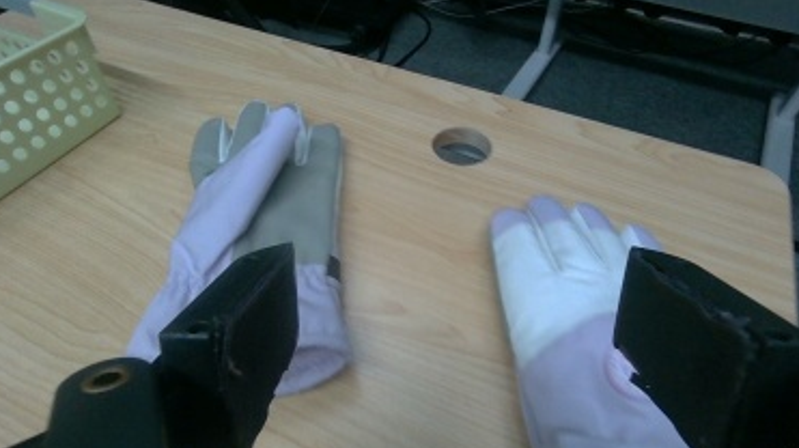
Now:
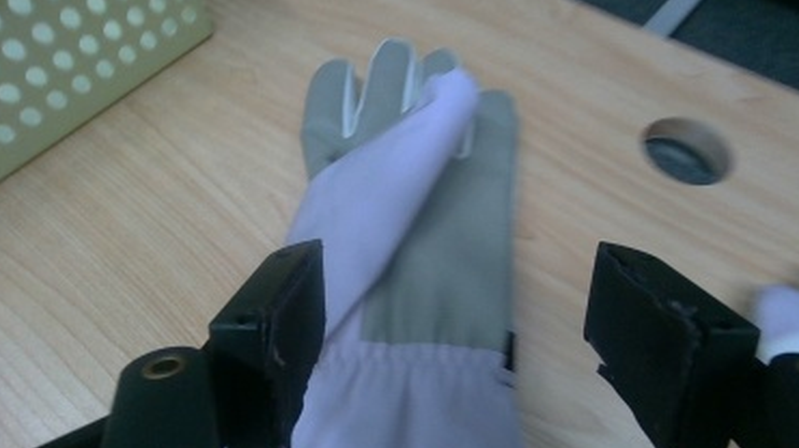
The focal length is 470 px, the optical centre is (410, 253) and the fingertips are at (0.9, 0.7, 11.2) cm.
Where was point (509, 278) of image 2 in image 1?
[333, 230]
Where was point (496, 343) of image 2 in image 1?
[321, 261]
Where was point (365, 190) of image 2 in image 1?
[228, 182]
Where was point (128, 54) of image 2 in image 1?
[55, 131]
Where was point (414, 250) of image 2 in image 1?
[266, 216]
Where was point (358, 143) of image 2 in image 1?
[225, 162]
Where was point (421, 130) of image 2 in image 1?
[259, 145]
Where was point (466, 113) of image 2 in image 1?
[288, 129]
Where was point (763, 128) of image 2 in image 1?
[511, 127]
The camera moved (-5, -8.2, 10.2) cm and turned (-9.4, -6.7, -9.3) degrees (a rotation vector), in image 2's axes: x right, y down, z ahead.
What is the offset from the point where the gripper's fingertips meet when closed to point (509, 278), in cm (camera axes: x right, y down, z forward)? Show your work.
Same point in image 1: (333, 230)
Lens distortion: small
Without the rotation = (333, 230) rotated by (9.4, 6.7, 9.3) degrees = (398, 144)
Shift in y = 144 - 278 = -134 px
Pixels from centre = 144 - 253 = -109 px
Depth = (focal length · move down - pixels from centre · move ahead) / shift = (470 · (-8.2) - (-109) · 10.2) / (-134) = (-3854 - (-1111.8)) / (-134) = -2742.2 / (-134) = 20.5 cm
Right of the camera = (x - centre x) · depth / focal length = (509 - 410) · 20.5 / 470 = 4.3 cm
Down from the camera = (y - centre y) · depth / focal length = (278 - 253) · 20.5 / 470 = 1.1 cm
From the fingertips = (right, down, depth) - fingertips = (4.3, 1.1, 20.5) - (0.9, 0.7, 11.2) = (3.4, 0.4, 9.3) cm
Between the fingers? no
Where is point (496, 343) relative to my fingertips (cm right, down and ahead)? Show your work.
Same point in image 1: (321, 261)
Lens distortion: small
Without the rotation = (321, 261) rotated by (9.4, 6.7, 9.3) degrees = (382, 174)
Shift in y = 174 - 343 = -169 px
Pixels from centre = 174 - 253 = -79 px
Depth = (focal length · move down - pixels from centre · move ahead) / shift = (470 · (-8.2) - (-79) · 10.2) / (-169) = (-3854 - (-805.8)) / (-169) = -3048.2 / (-169) = 18.0 cm
Right of the camera = (x - centre x) · depth / focal length = (496 - 410) · 18.0 / 470 = 3.3 cm
Down from the camera = (y - centre y) · depth / focal length = (343 - 253) · 18.0 / 470 = 3.4 cm
From the fingertips = (right, down, depth) - fingertips = (3.3, 3.4, 18.0) - (0.9, 0.7, 11.2) = (2.4, 2.7, 6.8) cm
Between the fingers? no
